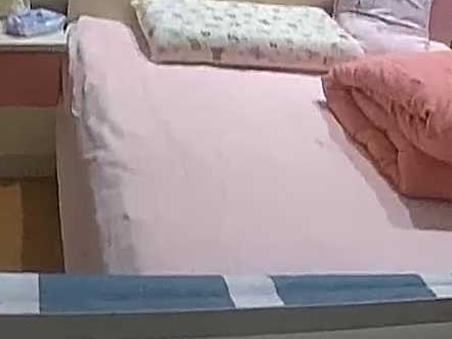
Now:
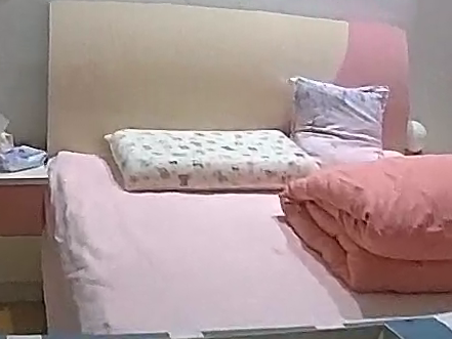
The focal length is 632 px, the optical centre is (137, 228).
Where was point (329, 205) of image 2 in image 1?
[380, 95]
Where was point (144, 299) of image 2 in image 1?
[168, 187]
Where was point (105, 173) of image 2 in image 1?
[130, 42]
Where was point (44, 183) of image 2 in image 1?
[62, 50]
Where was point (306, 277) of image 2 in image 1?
[352, 173]
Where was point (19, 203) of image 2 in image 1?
[35, 70]
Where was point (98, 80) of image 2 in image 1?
out of view
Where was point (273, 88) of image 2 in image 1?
out of view
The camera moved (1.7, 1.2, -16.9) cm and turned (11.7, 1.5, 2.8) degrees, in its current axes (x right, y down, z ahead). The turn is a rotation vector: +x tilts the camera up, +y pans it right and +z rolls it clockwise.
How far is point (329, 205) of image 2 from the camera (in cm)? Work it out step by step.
Match in image 1: (380, 95)
Lens distortion: too large to triangulate
Estimated depth: about 148.8 cm
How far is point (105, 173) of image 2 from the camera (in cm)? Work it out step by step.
Match in image 1: (130, 42)
Lens distortion: too large to triangulate
Estimated depth: about 208.1 cm
